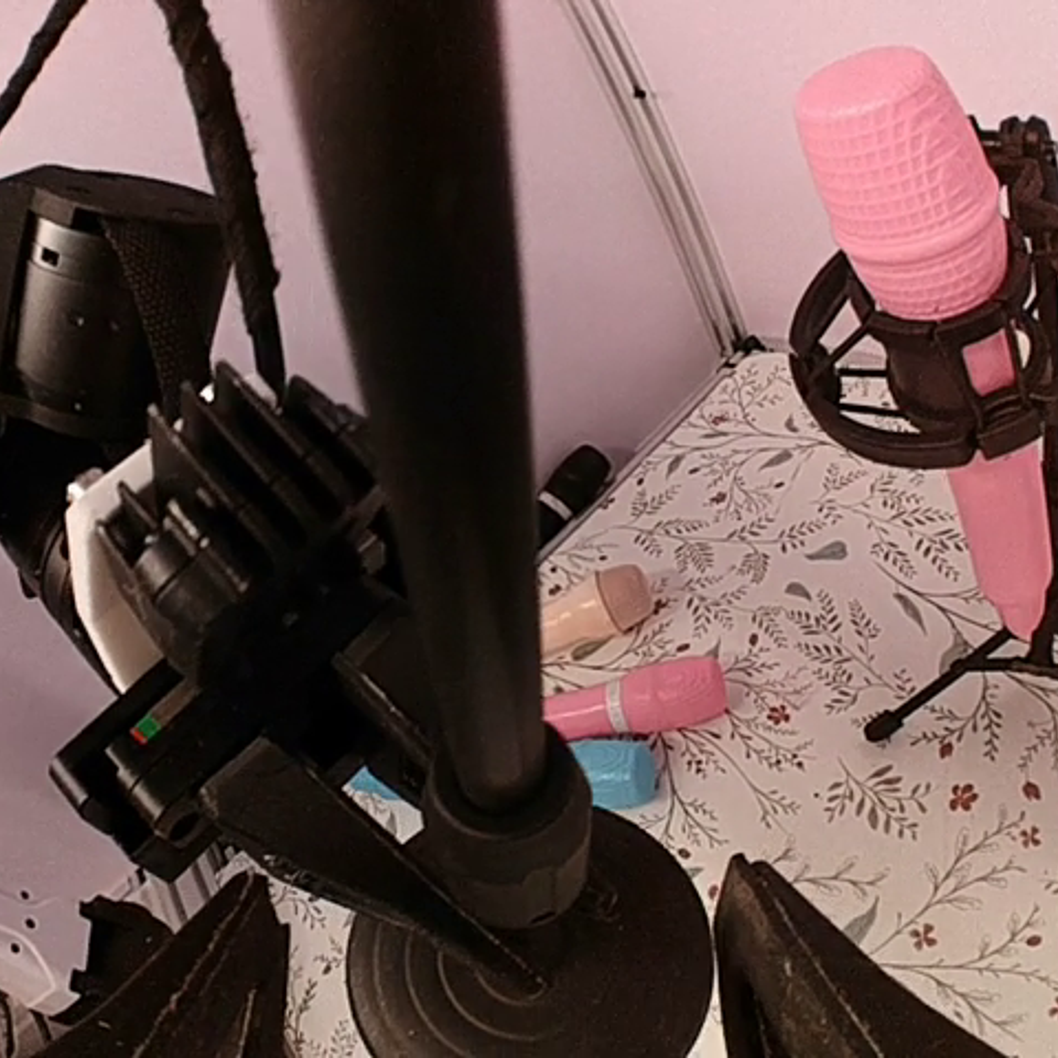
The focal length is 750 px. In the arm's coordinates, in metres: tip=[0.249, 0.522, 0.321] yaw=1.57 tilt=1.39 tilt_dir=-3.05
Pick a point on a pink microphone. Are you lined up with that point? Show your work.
Pink microphone: at (679, 693)
Where the gripper would land if lowered straight down: (499, 908)
Gap right in the image: about -0.013 m (measured parallel to the ground, though from here the point appears right of the landing spot)
Gap up in the image: about 0.242 m
Image right, in the arm's axes = (cos(yaw), sin(yaw)) = (cos(1.57), sin(1.57)) = (0.001, 1.000)
Image up, in the arm's axes = (-sin(yaw), cos(yaw)) = (-1.000, 0.001)
Move = gap right * image right + gap up * image up = -0.013 * (0.001, 1.000) + 0.242 * (-1.000, 0.001) = (-0.242, -0.013) m
New position = tip + move = (0.249, 0.522) + (-0.242, -0.013) = (0.007, 0.509) m
Length of the move = sqrt((-0.242)^2 + (-0.013)^2) = 0.242 m
Lined up (within 0.02 m)? 0.242 >= 0.02, so no
